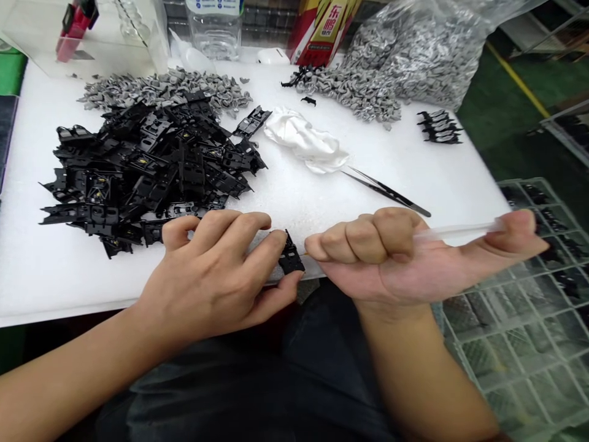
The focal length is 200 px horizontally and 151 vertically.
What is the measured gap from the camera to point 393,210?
0.145m

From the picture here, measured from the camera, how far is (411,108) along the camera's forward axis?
1.094 ft

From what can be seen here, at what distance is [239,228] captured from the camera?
0.136m

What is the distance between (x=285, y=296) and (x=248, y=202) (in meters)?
0.126

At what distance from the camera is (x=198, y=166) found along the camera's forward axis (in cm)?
16.0

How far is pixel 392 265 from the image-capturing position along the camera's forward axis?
16.9cm

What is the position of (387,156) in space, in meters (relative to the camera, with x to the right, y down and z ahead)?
(0.120, -0.115, 0.291)

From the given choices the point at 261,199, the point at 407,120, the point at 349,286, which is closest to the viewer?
the point at 349,286

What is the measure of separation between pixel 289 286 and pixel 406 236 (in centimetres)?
10.3

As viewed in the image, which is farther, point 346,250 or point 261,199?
point 261,199

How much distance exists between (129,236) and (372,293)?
21.9 centimetres

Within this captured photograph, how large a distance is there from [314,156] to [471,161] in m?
0.245

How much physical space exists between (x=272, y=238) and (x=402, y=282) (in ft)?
0.339

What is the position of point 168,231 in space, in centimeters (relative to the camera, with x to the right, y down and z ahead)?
(-9.3, 1.1, 13.0)

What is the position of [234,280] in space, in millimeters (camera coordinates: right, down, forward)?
(-40, 53, 125)

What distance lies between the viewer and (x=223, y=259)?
0.128m

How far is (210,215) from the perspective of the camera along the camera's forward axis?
127 mm

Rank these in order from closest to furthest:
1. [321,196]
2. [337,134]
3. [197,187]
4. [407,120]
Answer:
[197,187], [321,196], [337,134], [407,120]

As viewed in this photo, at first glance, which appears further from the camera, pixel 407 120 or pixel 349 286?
pixel 407 120

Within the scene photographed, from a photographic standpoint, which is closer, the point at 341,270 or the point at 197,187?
the point at 197,187

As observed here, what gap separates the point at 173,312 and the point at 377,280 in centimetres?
16.0

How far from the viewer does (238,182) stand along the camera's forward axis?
19.4 centimetres

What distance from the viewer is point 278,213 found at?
0.705ft
